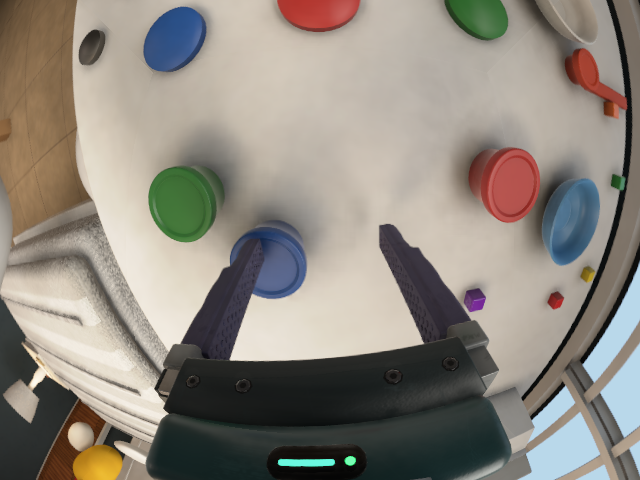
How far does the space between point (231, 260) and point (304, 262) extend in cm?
5.5

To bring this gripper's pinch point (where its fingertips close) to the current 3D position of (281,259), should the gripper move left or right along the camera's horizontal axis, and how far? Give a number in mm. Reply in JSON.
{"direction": "left", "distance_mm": 28}

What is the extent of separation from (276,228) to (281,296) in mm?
54

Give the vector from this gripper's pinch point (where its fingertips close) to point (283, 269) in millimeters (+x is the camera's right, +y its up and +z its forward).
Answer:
(-27, -20, 10)

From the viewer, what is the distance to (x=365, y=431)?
0.039 meters

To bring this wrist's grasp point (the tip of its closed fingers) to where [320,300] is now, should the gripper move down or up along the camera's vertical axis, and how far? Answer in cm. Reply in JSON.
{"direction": "down", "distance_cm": 5.7}

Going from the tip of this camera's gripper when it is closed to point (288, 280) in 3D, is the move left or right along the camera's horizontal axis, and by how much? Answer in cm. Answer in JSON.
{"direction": "left", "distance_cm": 2.4}

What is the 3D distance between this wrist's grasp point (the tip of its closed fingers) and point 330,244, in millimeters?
42

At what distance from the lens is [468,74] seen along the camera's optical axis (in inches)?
5.49

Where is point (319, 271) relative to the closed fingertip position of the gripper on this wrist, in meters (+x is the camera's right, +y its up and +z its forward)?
(-0.001, -0.027, 0.053)

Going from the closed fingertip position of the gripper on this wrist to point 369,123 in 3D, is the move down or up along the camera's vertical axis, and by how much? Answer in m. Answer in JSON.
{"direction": "up", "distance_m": 0.087}

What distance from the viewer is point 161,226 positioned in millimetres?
165

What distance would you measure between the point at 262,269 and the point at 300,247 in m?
0.034

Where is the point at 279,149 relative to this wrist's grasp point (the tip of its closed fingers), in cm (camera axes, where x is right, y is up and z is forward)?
(-3.1, 7.0, 0.7)

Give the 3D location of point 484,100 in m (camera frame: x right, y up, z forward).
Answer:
(0.134, 0.113, 0.147)

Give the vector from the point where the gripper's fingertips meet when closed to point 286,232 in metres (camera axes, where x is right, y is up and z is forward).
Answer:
(-0.024, 0.007, 0.005)

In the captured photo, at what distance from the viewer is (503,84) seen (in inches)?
5.43

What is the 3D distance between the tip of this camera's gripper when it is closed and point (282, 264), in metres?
0.033

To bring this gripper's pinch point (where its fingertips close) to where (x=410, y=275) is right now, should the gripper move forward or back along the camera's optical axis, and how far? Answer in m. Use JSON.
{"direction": "back", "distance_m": 0.062}

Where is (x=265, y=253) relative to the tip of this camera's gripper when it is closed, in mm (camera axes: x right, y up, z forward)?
(-39, -8, 5)
